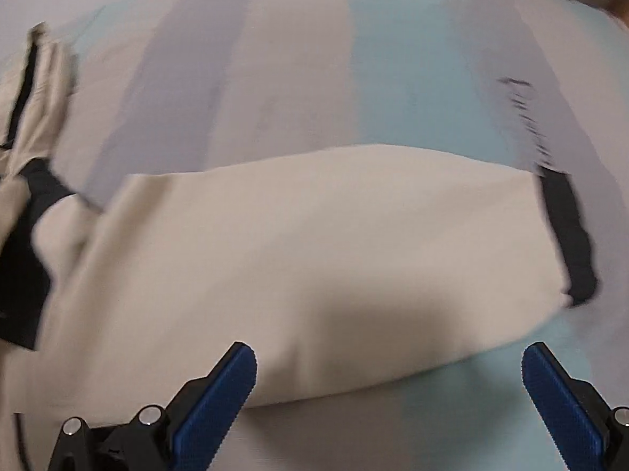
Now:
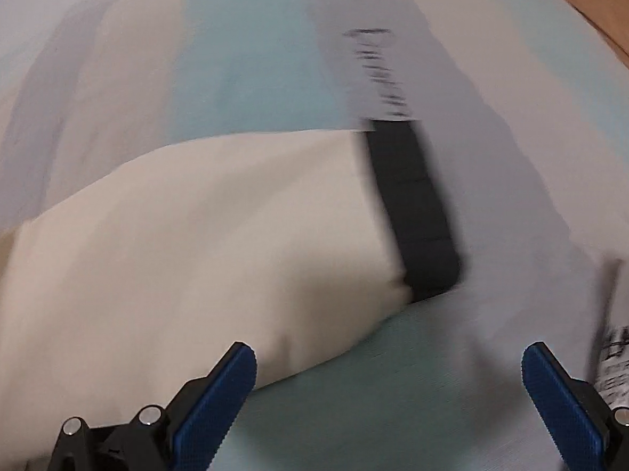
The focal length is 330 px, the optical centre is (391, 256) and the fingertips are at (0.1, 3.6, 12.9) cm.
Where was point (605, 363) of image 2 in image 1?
out of view
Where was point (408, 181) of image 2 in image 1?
[569, 220]
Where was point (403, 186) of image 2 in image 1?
[566, 223]
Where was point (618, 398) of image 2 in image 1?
out of view
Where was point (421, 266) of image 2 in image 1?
[580, 282]
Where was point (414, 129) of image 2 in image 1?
[568, 180]
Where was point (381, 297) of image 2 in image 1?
[554, 300]
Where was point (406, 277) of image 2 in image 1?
[570, 289]
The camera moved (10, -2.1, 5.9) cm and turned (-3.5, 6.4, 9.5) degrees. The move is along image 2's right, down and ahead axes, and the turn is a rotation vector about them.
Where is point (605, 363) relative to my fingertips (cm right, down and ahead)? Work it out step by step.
Same point in image 1: out of view, so can't triangulate
Estimated depth: about 16.7 cm
Right of the camera: about 13.5 cm
Down from the camera: about 6.8 cm
From the fingertips = (right, down, depth) - fingertips = (13.5, 6.8, 16.7) - (0.1, 3.6, 12.9) = (13.4, 3.2, 3.8) cm
Would closing now pinch that exact spot? no
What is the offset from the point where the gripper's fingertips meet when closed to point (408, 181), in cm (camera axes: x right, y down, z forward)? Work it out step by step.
Same point in image 1: (569, 220)
Lens distortion: too large to triangulate
Estimated depth: about 19.7 cm
Right of the camera = (x - centre x) * depth / focal length = (408 - 391) * 19.7 / 330 = 1.0 cm
Down from the camera = (y - centre y) * depth / focal length = (181 - 256) * 19.7 / 330 = -4.5 cm
From the fingertips = (right, down, depth) - fingertips = (1.0, -4.5, 19.7) - (0.1, 3.6, 12.9) = (0.9, -8.1, 6.8) cm
Would closing now pinch that exact spot? no
